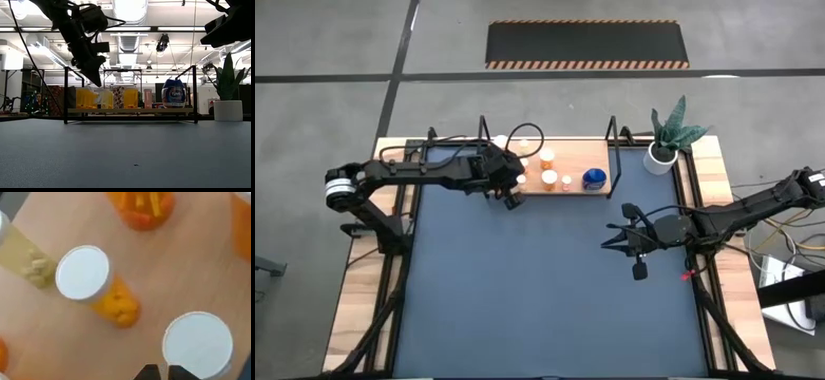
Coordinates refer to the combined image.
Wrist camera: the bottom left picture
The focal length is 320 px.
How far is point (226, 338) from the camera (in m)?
0.121
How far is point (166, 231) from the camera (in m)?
0.205
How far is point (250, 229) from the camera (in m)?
0.154
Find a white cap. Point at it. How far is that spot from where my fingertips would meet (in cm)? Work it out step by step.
Where the fingertips would meet: at (164, 378), depth ≈ 11.0 cm
White cap: at (197, 344), depth ≈ 12.4 cm
Forward = object depth - fingertip depth = 12.4 - 11.0 = 1.4 cm
Right of the fingertips ≈ 1.4 cm
Down from the fingertips ≈ -1.1 cm
Straight-line distance = √(forward² + right² + down²) = √(1.4² + 1.4² + (-1.1)²) = 2.3 cm
